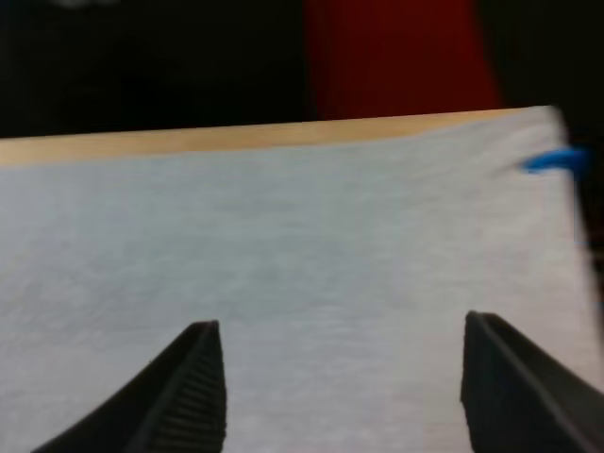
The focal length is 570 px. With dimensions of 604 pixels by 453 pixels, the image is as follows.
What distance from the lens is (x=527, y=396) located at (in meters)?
0.091

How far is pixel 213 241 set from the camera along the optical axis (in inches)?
20.56

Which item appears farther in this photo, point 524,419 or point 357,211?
point 357,211

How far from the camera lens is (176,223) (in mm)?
538

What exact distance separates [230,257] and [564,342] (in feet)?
0.916

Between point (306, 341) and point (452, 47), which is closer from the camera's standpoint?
point (306, 341)

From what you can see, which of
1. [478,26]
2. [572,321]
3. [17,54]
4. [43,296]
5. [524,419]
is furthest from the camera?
[478,26]

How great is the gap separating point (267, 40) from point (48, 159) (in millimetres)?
260

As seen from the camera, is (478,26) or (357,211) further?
(478,26)

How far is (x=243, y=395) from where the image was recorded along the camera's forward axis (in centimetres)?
44.2

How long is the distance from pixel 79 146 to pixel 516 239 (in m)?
0.442

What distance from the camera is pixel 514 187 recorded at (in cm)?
51.6

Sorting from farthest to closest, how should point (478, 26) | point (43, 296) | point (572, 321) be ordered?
point (478, 26) > point (43, 296) > point (572, 321)

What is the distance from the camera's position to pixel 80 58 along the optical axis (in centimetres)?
59.6

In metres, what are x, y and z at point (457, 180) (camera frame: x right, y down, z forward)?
(0.136, -0.050, 0.527)

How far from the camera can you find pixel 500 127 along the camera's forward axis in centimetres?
55.4

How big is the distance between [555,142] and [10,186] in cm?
53.4

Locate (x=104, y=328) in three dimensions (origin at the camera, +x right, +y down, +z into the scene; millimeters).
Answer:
(-172, 79, 487)

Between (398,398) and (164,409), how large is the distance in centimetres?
36.5

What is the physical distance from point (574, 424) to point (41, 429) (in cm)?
45.8

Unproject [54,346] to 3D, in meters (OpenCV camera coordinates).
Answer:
(-0.212, 0.093, 0.484)

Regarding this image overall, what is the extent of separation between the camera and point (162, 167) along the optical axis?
1.894 ft

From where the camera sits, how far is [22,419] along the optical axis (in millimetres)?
453
